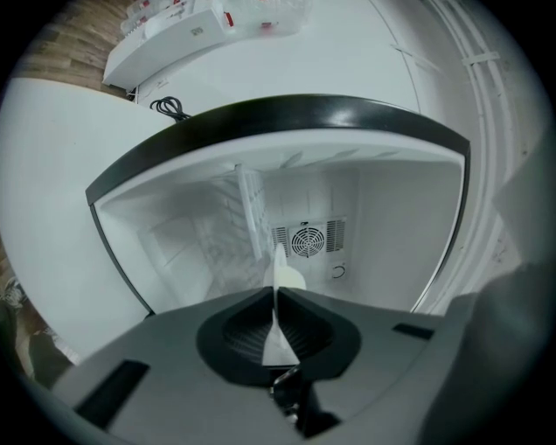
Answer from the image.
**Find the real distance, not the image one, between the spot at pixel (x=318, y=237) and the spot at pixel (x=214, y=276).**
28.3 centimeters.

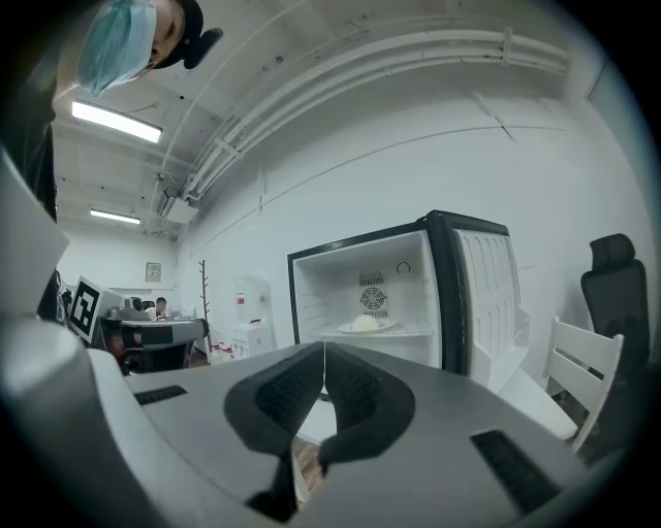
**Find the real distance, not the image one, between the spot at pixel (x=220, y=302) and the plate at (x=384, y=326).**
222.6 centimeters.

